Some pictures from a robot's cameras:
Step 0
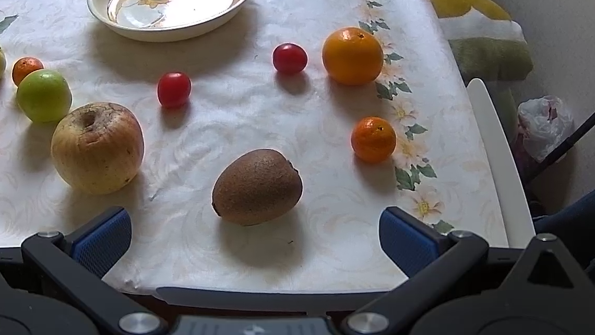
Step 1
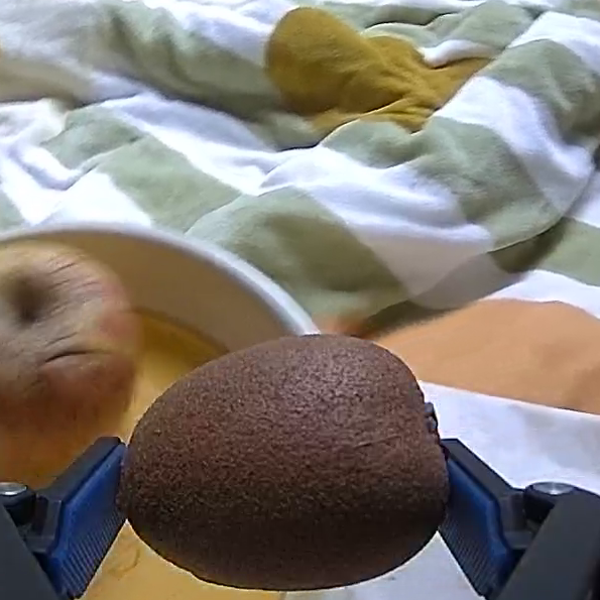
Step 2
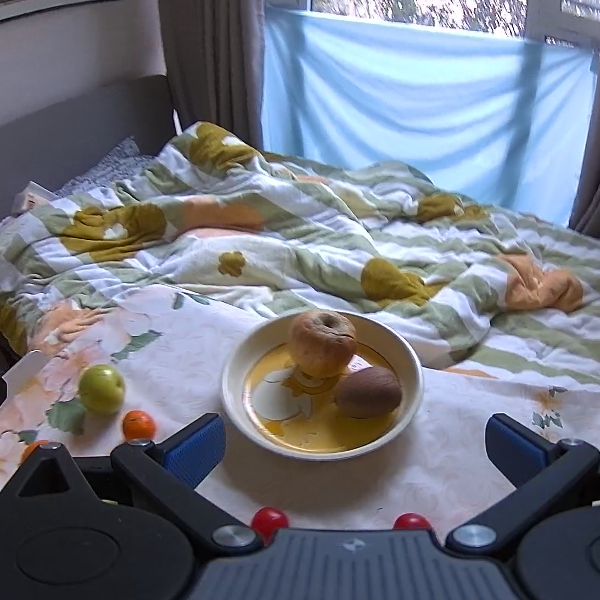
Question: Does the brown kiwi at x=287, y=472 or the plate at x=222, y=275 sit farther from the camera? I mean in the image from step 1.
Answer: plate

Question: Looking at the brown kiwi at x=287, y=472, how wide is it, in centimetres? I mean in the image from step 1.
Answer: 5.4

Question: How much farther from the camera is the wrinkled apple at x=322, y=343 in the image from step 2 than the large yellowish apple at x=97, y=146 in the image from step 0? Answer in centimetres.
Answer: 13.6

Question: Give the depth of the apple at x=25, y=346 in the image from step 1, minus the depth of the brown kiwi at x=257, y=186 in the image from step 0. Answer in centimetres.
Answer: -5.5

